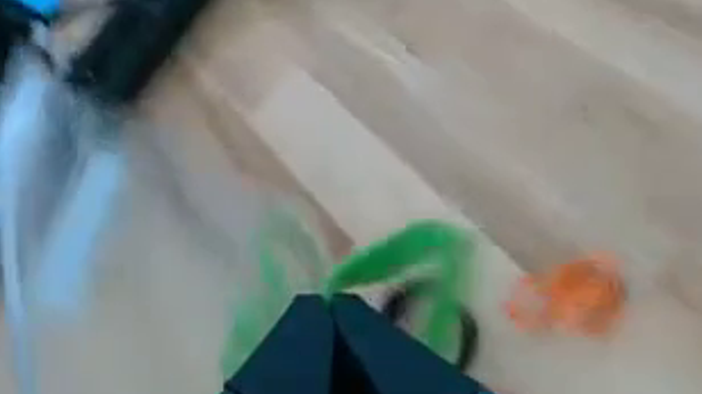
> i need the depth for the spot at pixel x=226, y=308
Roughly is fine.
40 centimetres
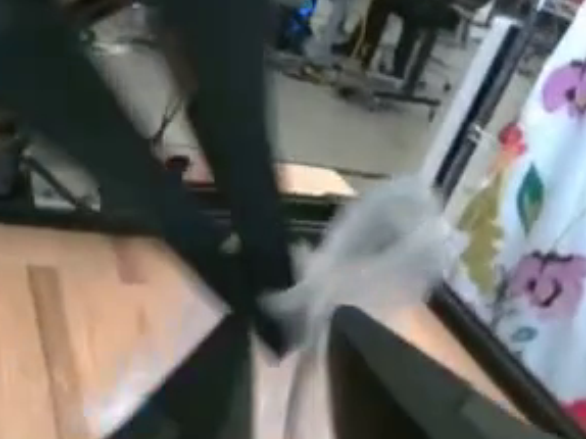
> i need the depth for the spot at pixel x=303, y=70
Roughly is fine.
441 centimetres
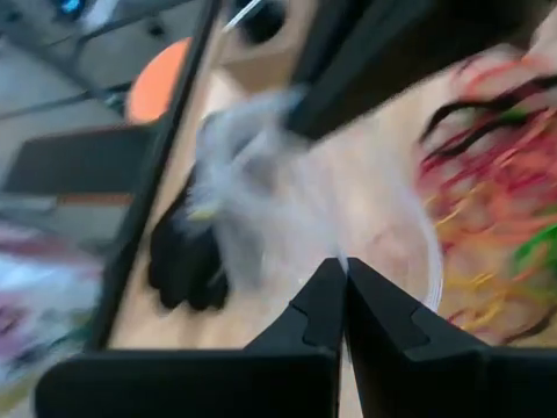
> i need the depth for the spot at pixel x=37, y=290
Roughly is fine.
108 centimetres
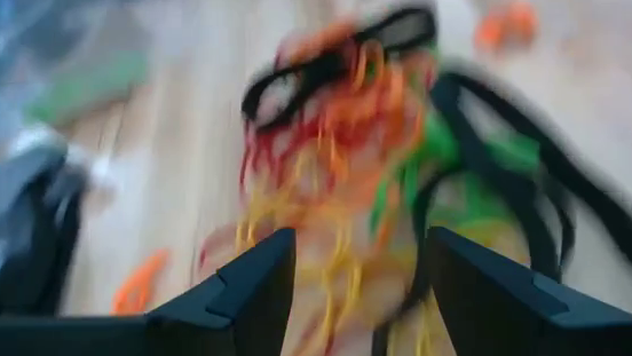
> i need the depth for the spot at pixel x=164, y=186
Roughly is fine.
27 centimetres
